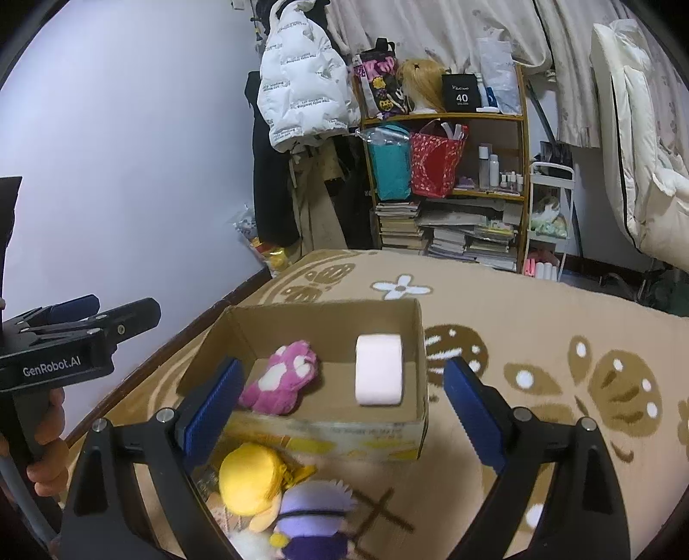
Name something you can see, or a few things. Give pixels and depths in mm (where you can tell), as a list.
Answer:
- yellow-headed plush (249, 478): 193 mm
- open cardboard box (327, 426): 180 mm
- pink plush toy (280, 379): 294 mm
- white tissue roll (379, 370): 272 mm
- purple plush (310, 517)

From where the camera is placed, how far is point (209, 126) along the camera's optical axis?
0.971 m

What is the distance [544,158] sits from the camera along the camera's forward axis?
0.734 metres

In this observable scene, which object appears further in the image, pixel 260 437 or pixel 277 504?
pixel 260 437

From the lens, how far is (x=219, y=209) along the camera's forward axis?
1144 mm

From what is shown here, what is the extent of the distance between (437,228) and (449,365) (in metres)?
1.105

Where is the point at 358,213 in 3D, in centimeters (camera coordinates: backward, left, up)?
(-125.7, -6.8, 35.4)

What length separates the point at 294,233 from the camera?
120.2 centimetres

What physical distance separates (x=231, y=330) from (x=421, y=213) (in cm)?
101.6

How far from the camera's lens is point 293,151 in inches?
38.35

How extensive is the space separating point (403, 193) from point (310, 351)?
90.5 centimetres

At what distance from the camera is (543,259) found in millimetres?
964

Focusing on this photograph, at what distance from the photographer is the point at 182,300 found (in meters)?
1.088

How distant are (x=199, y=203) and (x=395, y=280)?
1008mm

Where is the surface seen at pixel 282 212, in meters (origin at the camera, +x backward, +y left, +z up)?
(-1.121, 0.273, 0.325)

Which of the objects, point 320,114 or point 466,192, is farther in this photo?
point 466,192

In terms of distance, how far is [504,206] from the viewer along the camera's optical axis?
948mm

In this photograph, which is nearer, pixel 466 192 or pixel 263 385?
pixel 263 385
